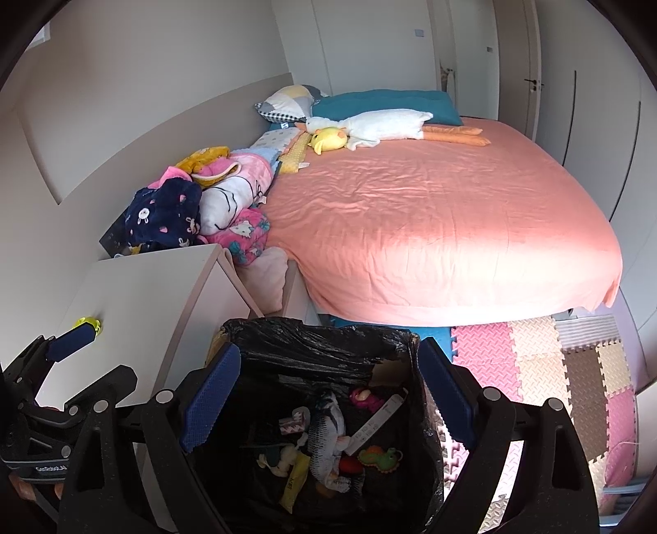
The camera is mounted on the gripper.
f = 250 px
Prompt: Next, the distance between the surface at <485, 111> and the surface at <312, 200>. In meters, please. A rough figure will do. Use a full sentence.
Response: The distance from the surface at <485, 111> to the surface at <312, 200> is 3.73 meters.

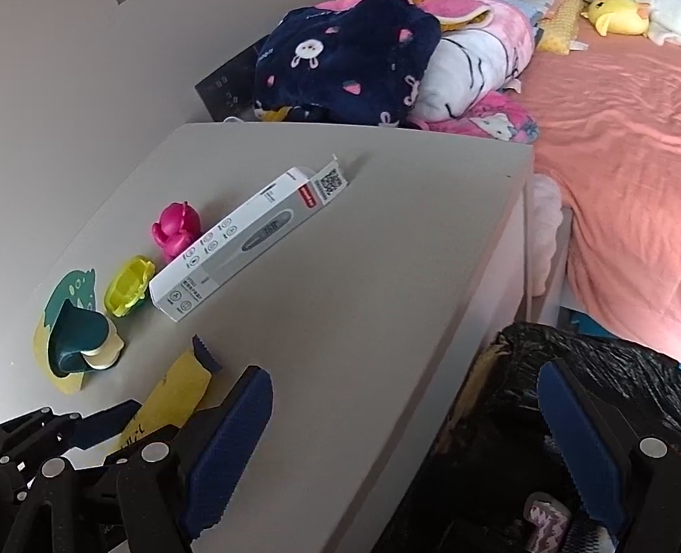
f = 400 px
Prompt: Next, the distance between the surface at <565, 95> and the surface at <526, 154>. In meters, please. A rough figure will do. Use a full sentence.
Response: The distance from the surface at <565, 95> to the surface at <526, 154> is 0.65 meters.

